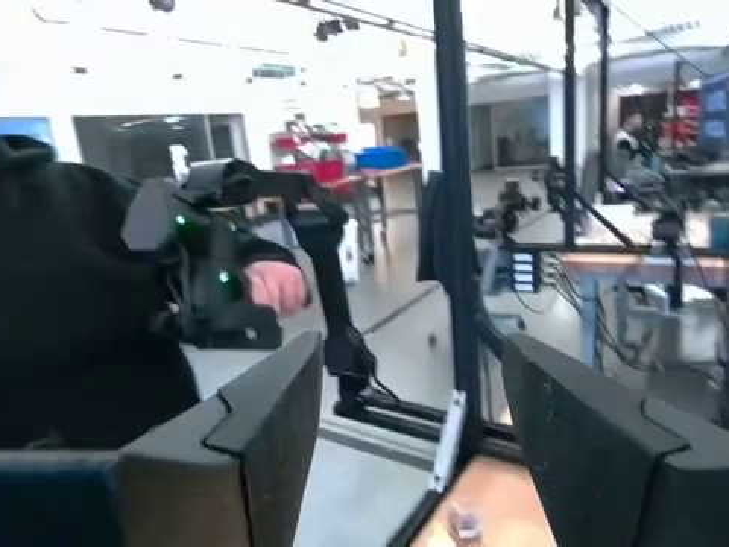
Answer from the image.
Seen from the camera, the point at column 375, row 76 lies at a depth of 5.58 m.
The camera depth at the point at column 503, row 486 is 0.72 m.
The distance between the lens and the point at column 691, row 389 is 2.01 m.
From the viewpoint of this photo, the point at column 632, row 262 is 1.74 m away.
